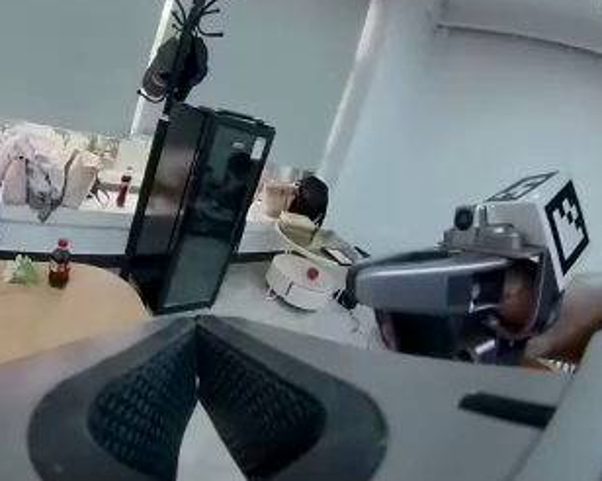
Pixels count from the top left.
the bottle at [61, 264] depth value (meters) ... 0.6
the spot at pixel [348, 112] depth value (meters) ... 2.5
